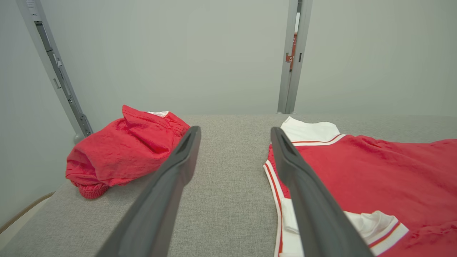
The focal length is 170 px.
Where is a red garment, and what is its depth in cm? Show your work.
Pixel: (122, 152)
Edge pixels: (106, 126), (146, 174)
Apparent size = sqrt((146 - 106)^2 + (174 - 126)^2) = 62 px
Physical size ≈ 9.3 cm
Distance = focal length * physical size / apparent size = 170 * 9.3 / 62 = 25.5 cm
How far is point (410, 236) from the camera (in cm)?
18.7
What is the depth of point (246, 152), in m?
0.342
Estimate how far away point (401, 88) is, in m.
0.742
